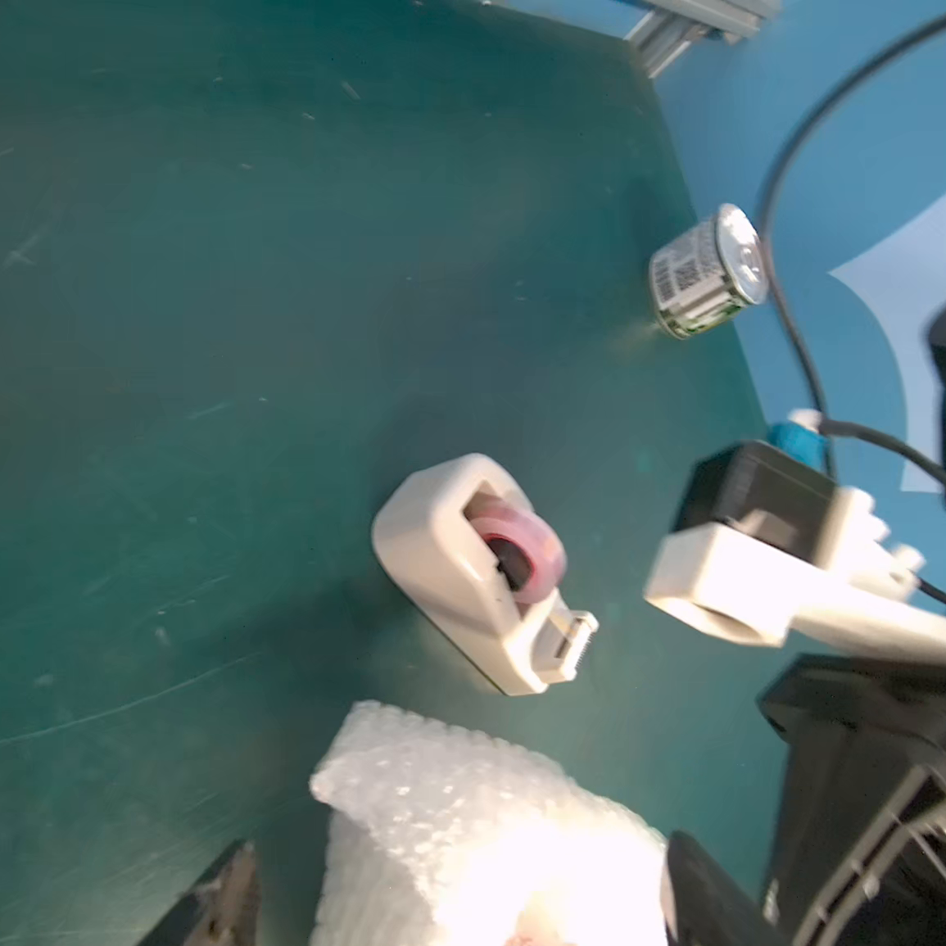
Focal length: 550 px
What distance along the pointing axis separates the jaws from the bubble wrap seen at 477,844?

Around 4.3 centimeters forward.

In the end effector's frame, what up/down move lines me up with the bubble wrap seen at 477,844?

The gripper should go 7.4 centimeters down.

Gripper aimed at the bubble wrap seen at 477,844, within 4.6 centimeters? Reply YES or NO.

NO

